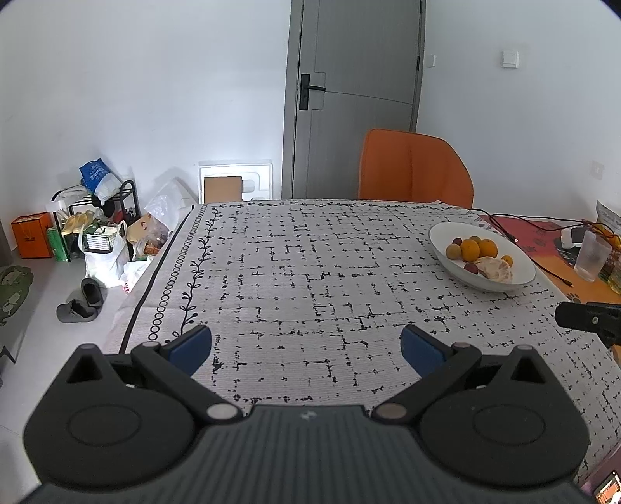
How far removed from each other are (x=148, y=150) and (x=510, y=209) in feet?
6.676

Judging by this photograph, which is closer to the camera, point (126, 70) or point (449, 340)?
point (449, 340)

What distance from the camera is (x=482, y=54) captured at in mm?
959

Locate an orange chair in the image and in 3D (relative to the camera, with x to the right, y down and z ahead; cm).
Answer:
[413, 170], at (37.5, -31.3, 94.7)

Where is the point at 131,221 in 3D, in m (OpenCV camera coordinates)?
(-1.135, -0.238, 1.602)

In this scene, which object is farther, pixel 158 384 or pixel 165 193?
pixel 165 193

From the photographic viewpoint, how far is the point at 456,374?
7.2 centimetres

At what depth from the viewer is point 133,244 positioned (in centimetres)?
148.5

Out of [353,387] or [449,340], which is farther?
[449,340]

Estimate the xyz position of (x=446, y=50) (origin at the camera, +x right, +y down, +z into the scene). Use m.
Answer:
(0.815, -1.220, 1.220)

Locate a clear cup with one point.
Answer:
(592, 256)

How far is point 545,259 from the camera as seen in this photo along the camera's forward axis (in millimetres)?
503

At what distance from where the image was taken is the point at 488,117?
105.7cm

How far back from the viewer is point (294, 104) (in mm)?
1563

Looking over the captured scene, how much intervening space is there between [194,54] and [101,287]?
59.03 inches

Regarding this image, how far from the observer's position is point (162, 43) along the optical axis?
1.214 m

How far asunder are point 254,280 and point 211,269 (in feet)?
0.227

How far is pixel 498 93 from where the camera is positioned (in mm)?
949

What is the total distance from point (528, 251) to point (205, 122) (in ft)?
5.672
